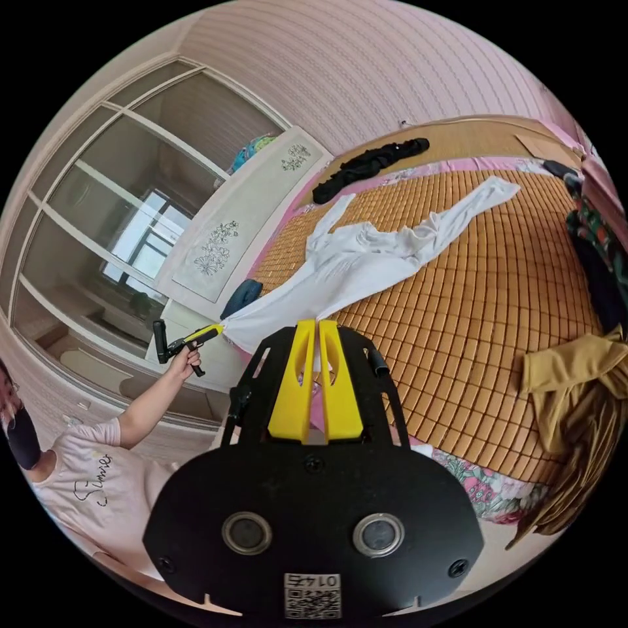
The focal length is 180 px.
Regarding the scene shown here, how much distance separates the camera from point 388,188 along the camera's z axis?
620 mm

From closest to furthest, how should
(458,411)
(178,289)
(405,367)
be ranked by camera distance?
(458,411) → (405,367) → (178,289)

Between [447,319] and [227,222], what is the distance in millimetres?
1301

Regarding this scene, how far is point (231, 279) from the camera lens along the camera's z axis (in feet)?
3.715

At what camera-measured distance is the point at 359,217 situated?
2.123 ft

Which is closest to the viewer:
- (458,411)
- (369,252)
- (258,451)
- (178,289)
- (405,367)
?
(258,451)

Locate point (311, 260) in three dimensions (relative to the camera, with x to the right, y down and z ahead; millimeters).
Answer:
(-19, -231, 696)

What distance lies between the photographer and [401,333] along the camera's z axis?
35.5cm

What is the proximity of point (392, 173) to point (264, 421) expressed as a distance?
1007mm

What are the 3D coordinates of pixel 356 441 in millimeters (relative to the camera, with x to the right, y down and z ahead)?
(14, 43, 56)

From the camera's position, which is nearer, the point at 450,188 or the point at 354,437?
the point at 354,437

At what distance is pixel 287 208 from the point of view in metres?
1.276

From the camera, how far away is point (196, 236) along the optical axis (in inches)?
37.26

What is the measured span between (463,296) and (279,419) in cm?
39.3

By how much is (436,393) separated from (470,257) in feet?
0.985

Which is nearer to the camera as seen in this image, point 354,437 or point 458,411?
point 354,437

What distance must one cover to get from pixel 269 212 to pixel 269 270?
1.943 feet

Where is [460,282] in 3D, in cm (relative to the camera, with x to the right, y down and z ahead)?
(30.0, -7.8, 30.7)

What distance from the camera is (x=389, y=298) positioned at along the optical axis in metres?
0.414

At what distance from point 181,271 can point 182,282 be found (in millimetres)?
66

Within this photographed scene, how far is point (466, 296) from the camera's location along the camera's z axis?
289 mm

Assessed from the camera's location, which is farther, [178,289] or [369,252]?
[178,289]

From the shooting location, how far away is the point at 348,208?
0.731 meters
